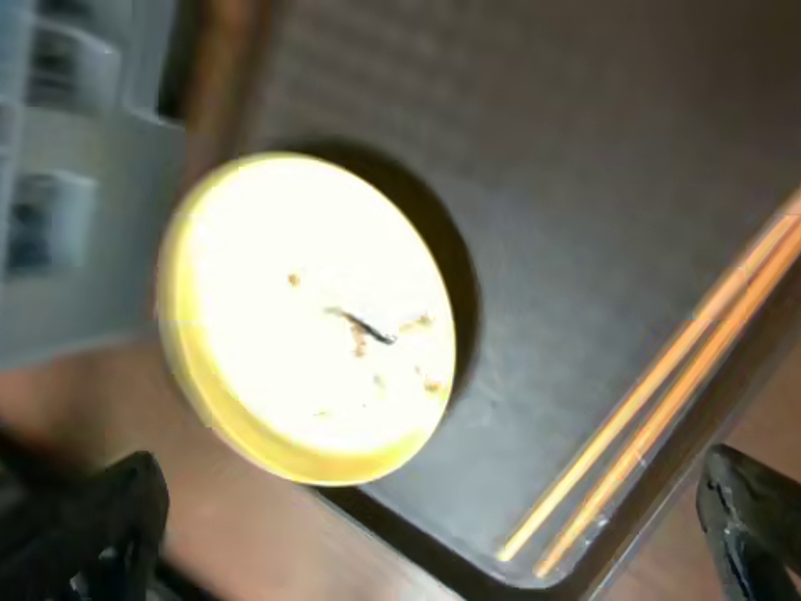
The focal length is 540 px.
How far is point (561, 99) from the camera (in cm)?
24.4
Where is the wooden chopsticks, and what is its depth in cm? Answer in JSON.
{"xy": [698, 364], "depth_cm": 24.3}
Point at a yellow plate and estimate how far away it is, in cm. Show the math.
Position in the image: (309, 318)
Edge pixels: (307, 156), (307, 483)
Apparent size = 483 - 156 = 327 px
True size: about 19.1 cm
Distance from the camera = focal length * true size / apparent size = 540 * 19.1 / 327 = 31.5 cm
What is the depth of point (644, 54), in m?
0.23
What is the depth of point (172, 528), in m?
0.41
